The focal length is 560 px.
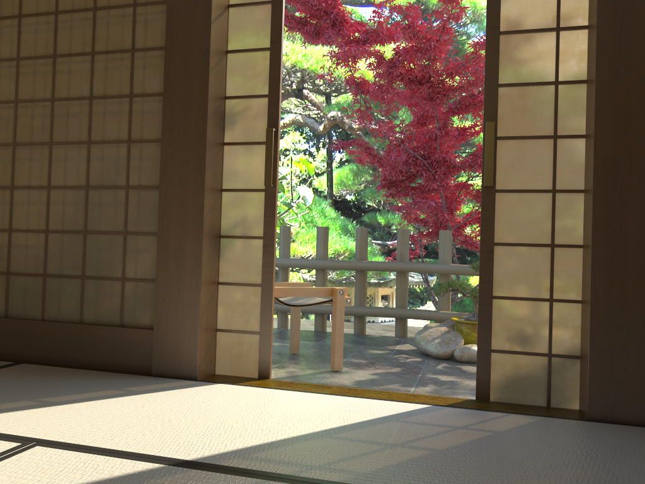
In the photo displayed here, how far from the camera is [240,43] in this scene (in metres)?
3.00

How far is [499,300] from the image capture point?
8.58 ft

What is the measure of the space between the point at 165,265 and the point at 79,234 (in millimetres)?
627

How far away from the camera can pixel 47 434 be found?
6.24ft

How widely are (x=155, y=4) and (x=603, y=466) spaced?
116 inches

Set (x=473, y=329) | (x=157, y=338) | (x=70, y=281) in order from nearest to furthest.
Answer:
(x=157, y=338) → (x=70, y=281) → (x=473, y=329)

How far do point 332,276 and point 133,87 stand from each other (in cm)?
615

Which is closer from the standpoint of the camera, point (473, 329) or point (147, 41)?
point (147, 41)

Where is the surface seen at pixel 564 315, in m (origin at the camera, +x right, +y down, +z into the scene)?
(1.10, 0.33, 2.54)

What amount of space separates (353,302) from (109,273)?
6118 mm

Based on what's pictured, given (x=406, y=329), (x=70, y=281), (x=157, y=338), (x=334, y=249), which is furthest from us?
(x=334, y=249)

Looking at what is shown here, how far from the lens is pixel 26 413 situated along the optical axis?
2.13 m

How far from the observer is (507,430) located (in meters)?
2.13

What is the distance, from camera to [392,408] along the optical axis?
2.37m

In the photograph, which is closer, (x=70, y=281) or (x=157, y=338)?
(x=157, y=338)

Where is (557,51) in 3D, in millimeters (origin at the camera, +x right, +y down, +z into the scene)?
(1081, -875, 2574)

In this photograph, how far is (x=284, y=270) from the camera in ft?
18.4

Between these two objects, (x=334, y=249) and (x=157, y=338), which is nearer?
(x=157, y=338)

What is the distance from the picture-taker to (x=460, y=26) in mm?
8794

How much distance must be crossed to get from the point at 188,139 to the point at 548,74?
1763 mm

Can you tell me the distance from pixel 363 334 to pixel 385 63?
2554 mm

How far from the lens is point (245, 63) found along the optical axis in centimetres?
299

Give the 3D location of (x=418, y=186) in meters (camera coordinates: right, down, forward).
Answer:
(1.02, -0.59, 5.95)
